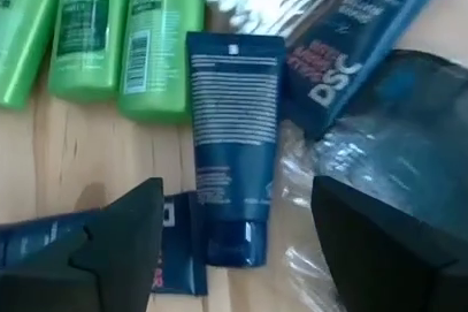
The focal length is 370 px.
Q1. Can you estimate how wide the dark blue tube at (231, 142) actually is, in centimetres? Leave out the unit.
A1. 3.4

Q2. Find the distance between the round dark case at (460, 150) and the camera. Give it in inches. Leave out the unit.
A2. 5.6

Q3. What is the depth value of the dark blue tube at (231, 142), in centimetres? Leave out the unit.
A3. 15.1

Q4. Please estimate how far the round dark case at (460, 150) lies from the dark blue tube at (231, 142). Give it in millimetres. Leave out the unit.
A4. 88

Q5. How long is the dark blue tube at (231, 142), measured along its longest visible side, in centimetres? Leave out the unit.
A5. 9.9

